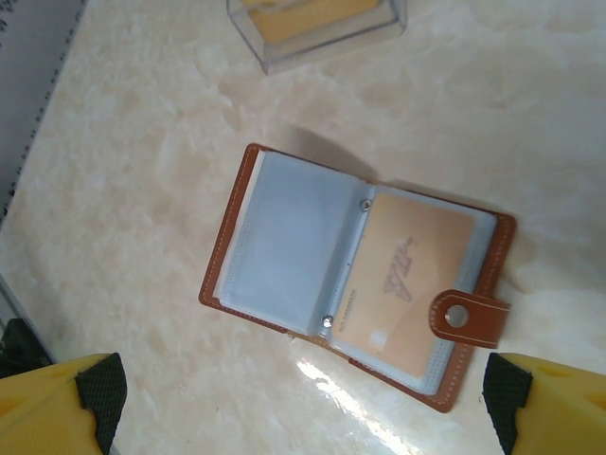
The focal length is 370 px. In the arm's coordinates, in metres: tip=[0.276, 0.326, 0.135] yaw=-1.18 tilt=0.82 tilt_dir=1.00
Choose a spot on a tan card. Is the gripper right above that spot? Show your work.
Tan card: at (407, 270)
Spot straight below the gripper: (420, 337)
Error right in the image ≈ -0.005 m
Error up in the image ≈ 0.033 m
Image right, in the arm's axes = (cos(yaw), sin(yaw)) = (cos(-1.18), sin(-1.18)) = (0.381, -0.925)
Image up, in the arm's axes = (-sin(yaw), cos(yaw)) = (0.925, 0.381)
Move = error right * image right + error up * image up = -0.005 * (0.381, -0.925) + 0.033 * (0.925, 0.381) = (0.029, 0.017) m
Goal = tip + move = (0.276, 0.326) + (0.029, 0.017) = (0.305, 0.343) m
Length of the move = sqrt(0.029^2 + 0.017^2) = 0.034 m
Lined up (within 0.02 m)? 0.034 >= 0.02, so no
